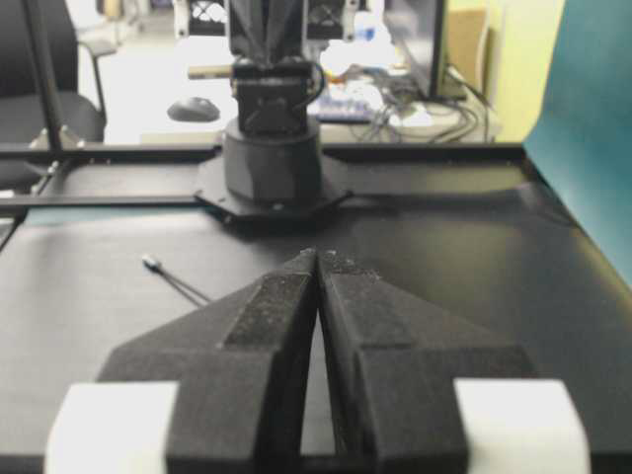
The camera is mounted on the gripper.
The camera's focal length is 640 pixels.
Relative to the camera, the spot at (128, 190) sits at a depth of 69.5 centimetres.
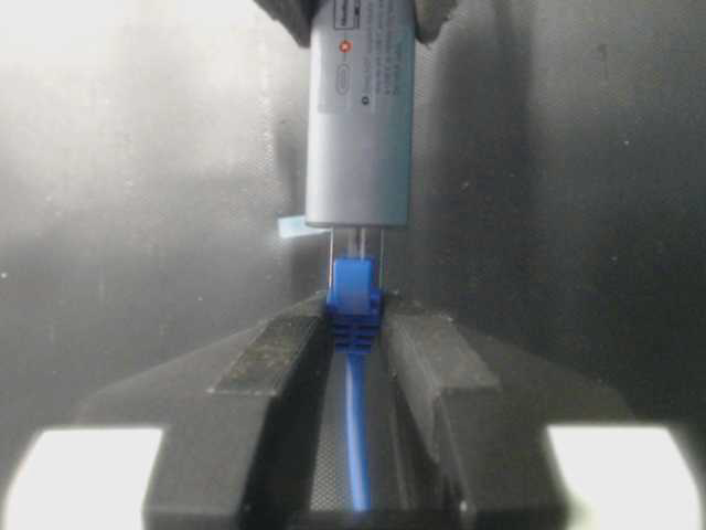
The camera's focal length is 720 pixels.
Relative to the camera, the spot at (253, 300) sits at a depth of 20.5 centimetres.
